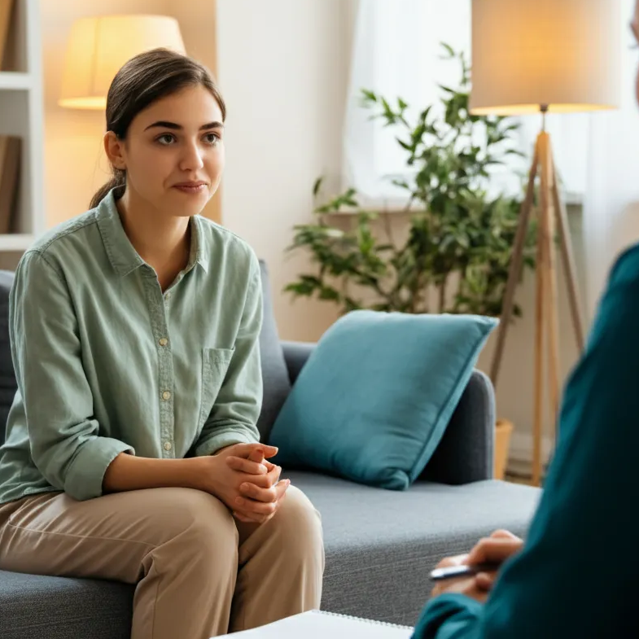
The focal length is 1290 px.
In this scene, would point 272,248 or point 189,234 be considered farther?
point 272,248

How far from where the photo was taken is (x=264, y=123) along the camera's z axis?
4.75 m

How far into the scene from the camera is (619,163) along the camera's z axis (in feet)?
12.6

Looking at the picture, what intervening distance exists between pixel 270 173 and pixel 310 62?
47cm

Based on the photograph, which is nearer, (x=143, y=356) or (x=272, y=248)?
(x=143, y=356)

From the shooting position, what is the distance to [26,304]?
1.95m

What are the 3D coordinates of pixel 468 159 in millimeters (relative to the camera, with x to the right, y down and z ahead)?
(462, -495, 4010)

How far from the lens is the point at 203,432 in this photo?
212 cm

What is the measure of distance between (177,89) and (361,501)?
83 centimetres

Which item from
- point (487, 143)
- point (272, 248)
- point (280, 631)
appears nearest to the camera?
point (280, 631)

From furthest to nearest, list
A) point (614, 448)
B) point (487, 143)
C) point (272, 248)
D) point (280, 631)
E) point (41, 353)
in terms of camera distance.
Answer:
point (272, 248)
point (487, 143)
point (41, 353)
point (280, 631)
point (614, 448)

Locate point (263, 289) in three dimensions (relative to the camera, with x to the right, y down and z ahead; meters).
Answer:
(-0.13, -0.07, 2.92)

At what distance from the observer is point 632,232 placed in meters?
3.82

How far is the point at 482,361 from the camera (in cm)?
443

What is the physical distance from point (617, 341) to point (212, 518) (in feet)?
3.66

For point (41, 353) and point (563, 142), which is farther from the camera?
point (563, 142)

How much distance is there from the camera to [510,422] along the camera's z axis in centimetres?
436

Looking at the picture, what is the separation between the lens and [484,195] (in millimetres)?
4021

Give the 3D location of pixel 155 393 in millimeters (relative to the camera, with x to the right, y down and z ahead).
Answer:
(-260, 117, 2026)

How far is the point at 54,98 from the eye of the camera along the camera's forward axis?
15.4 ft

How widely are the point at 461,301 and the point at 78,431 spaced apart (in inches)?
90.3

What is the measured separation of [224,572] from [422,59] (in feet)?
10.5

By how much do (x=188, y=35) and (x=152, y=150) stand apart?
2.95 meters
